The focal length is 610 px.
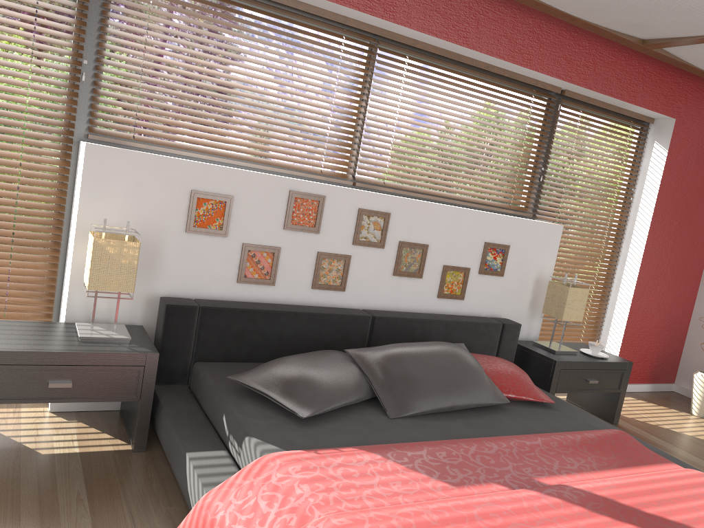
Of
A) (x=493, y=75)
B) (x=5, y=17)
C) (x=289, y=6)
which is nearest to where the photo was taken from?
(x=5, y=17)

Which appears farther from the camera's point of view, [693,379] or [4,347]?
[693,379]

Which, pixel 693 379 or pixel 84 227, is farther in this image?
pixel 693 379

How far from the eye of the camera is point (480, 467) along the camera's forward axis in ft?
6.99

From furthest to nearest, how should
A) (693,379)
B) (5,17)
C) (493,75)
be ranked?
(693,379), (493,75), (5,17)

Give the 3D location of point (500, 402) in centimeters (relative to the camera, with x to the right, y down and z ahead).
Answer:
(70, 65, 287)

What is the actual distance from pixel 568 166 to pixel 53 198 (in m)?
3.35

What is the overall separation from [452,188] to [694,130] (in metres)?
2.13

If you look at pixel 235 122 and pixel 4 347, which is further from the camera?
pixel 235 122

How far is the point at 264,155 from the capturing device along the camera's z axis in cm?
324

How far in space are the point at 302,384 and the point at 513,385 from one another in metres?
1.17

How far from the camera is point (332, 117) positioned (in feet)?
11.1

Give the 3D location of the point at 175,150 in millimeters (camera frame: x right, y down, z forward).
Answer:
(-871, -562, 3011)

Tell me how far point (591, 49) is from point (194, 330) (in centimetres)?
306

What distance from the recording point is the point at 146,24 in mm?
2853

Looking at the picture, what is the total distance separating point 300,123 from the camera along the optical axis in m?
3.29

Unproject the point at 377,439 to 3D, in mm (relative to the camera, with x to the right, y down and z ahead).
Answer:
(94, 658, 2282)

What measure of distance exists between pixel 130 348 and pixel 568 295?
255cm

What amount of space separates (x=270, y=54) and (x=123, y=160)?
103 cm

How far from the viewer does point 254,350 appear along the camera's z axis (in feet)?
9.62

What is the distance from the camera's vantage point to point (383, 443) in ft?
7.40

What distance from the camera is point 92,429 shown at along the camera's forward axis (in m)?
2.62

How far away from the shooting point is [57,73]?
8.97 feet
